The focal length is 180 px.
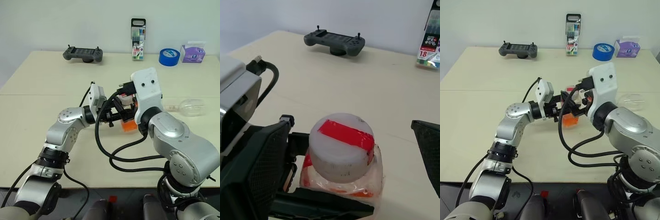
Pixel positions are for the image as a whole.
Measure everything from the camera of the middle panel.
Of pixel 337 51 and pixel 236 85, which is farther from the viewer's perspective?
pixel 337 51

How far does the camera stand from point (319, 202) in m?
0.11

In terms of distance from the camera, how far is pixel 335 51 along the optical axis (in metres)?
0.62

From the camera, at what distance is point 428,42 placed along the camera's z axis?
1.686 feet

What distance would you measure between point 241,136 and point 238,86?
4.1 cm

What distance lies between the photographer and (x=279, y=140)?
3.43 inches

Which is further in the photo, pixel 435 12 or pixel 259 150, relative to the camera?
pixel 435 12

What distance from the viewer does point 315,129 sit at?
0.378 ft

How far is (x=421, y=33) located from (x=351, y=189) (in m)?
0.62

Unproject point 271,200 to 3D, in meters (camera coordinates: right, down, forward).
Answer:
(-0.024, 0.037, 0.073)

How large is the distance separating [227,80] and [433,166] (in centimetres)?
12.1

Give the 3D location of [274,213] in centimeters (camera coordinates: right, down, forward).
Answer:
(-3.6, 6.7, 11.6)

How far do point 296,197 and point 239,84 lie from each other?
0.08 metres

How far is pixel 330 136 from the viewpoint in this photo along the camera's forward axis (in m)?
0.11

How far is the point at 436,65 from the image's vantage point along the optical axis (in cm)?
51.6

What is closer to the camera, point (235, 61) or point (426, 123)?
point (426, 123)

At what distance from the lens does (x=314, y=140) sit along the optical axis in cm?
10.9
